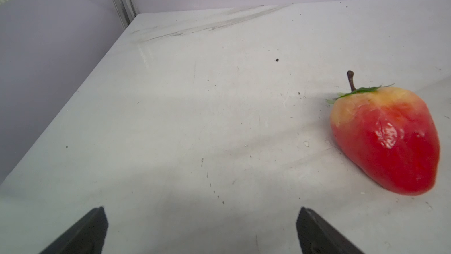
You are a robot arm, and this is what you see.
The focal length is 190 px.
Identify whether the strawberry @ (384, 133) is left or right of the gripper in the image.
right
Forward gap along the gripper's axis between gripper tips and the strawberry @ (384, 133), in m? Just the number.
0.047
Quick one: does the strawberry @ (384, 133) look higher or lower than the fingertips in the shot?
higher
